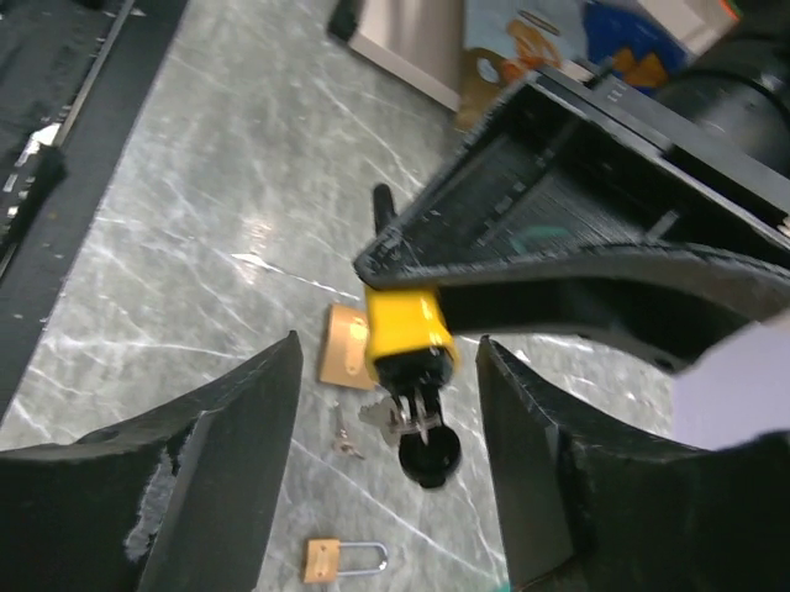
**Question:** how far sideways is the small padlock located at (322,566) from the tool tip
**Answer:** For the small padlock located at (322,566): 56 mm left.

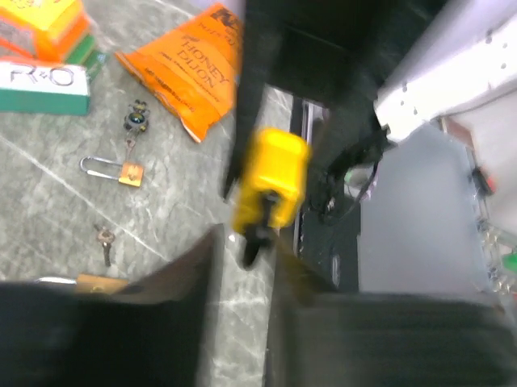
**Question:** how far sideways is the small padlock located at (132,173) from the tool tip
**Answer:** For the small padlock located at (132,173): 155 mm left.

